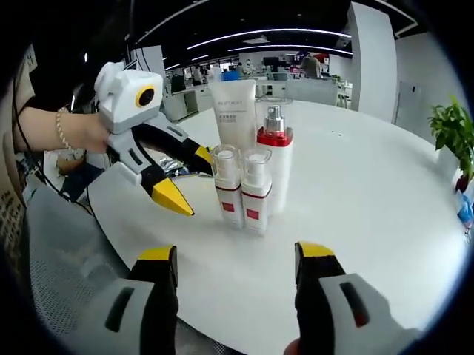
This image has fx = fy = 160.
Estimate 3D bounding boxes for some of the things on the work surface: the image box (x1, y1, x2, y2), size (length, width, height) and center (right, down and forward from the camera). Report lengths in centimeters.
1. white squeeze tube: [241, 148, 272, 235]; [2.9, 2.6, 11.9]; [2.3, 3.1, 17.5] cm

